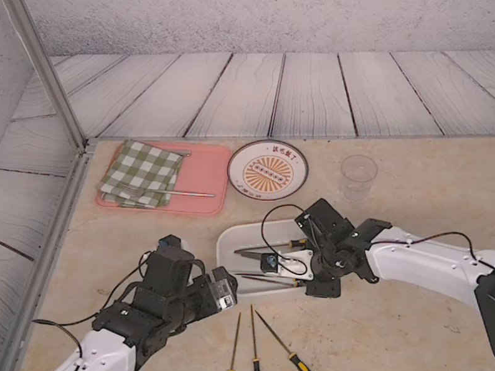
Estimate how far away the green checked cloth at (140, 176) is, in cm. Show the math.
Opposite edges: (105, 169), (175, 183)
Real size ≈ 18.0 cm
Size in the image = √((175 - 105)² + (183 - 169)²) = 71 px
Focal length ≈ 470 px
Distance from the camera = focal length · real size / size in the image = 470 · 18.0 / 71 = 119.2 cm
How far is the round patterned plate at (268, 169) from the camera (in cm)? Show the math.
Opposite edges: (228, 169), (309, 169)
Real size ≈ 20.1 cm
Size in the image = 309 - 228 = 81 px
Distance from the camera = focal length · real size / size in the image = 470 · 20.1 / 81 = 116.6 cm
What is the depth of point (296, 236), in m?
1.02
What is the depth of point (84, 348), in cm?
55.1
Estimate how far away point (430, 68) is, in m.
1.12
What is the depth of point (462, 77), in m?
1.14
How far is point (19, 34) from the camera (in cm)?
99.7
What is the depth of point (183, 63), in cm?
109.6
